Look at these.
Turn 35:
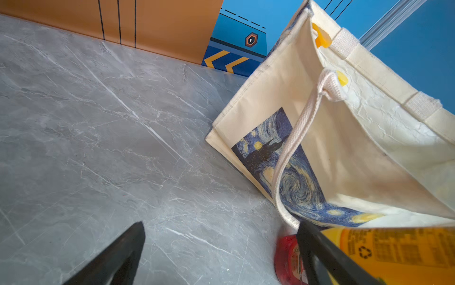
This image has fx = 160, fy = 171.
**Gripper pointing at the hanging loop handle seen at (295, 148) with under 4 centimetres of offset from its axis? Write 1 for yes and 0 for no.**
0

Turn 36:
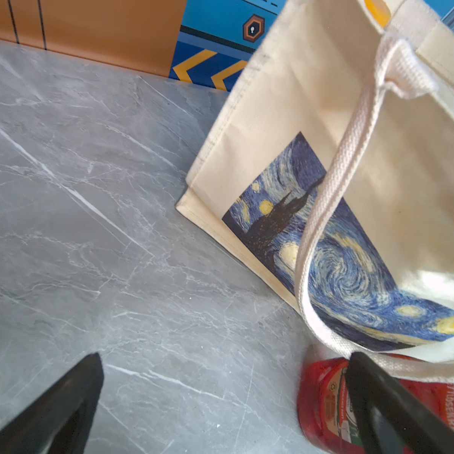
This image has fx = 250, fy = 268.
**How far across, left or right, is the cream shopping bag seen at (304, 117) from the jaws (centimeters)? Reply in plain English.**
Roughly 5.8 centimetres right.

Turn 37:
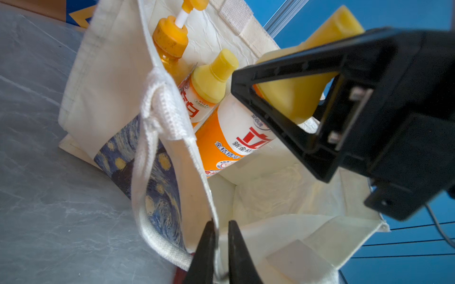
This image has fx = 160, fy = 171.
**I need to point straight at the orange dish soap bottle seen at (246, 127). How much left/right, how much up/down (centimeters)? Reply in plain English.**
Adjust 2.1 centimetres right and 3.4 centimetres up.

